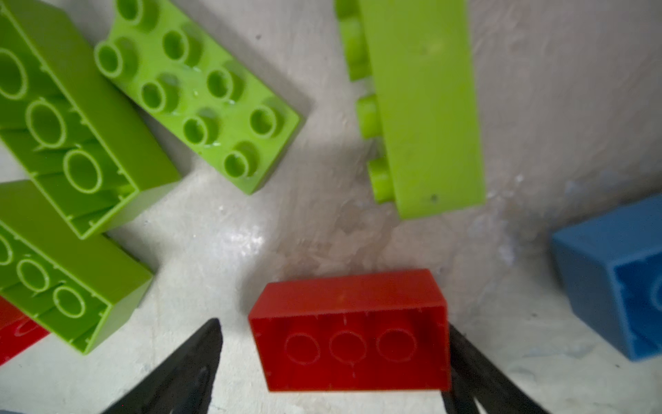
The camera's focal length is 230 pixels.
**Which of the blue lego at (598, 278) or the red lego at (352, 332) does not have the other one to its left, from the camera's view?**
the red lego

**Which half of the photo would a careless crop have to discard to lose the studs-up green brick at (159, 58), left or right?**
left

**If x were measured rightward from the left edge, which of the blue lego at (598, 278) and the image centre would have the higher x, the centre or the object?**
the object

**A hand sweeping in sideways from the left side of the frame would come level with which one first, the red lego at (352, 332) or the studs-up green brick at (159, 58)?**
the studs-up green brick

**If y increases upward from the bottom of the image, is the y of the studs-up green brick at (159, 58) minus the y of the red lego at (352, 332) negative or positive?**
positive

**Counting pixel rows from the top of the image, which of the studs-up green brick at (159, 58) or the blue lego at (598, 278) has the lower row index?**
the studs-up green brick

